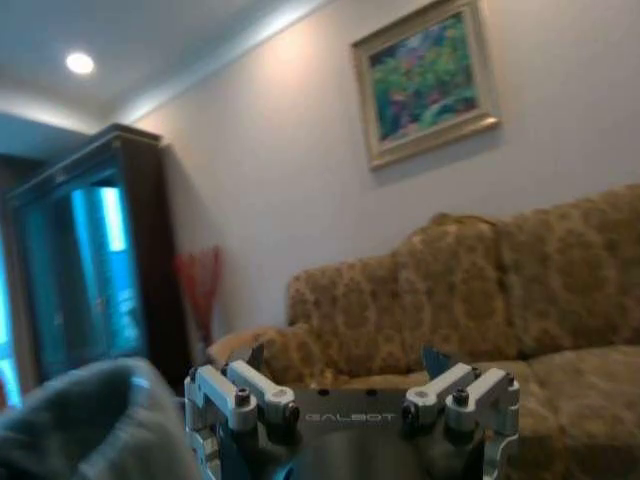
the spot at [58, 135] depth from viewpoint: 2829 mm
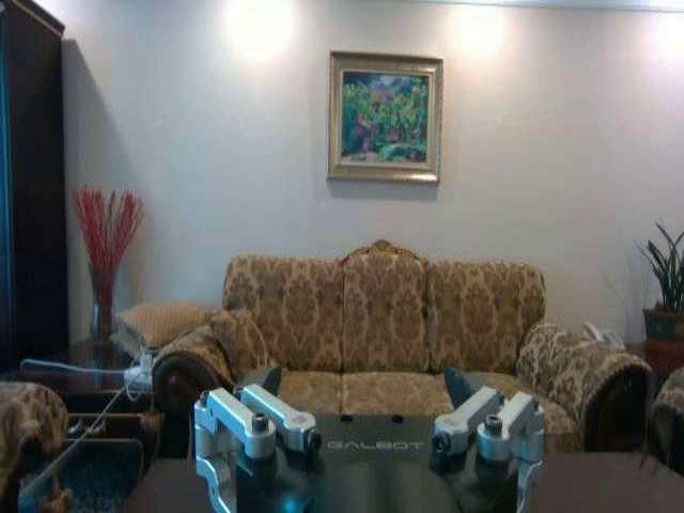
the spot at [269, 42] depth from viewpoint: 2372 mm
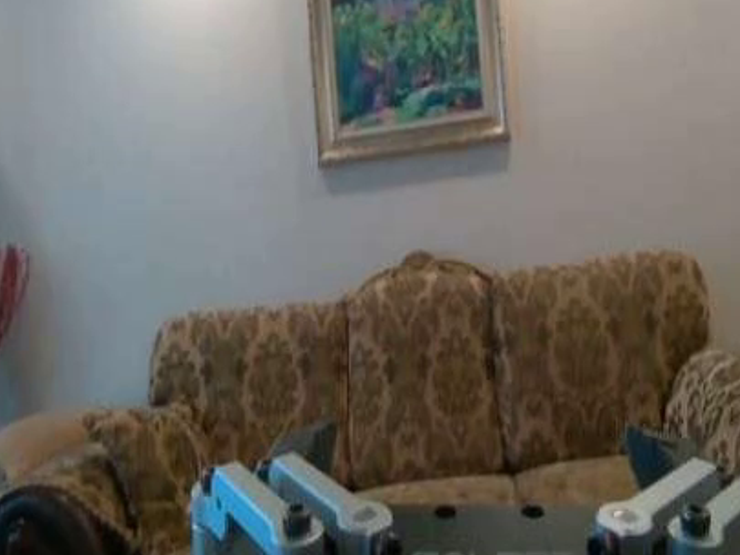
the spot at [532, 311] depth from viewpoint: 2028 mm
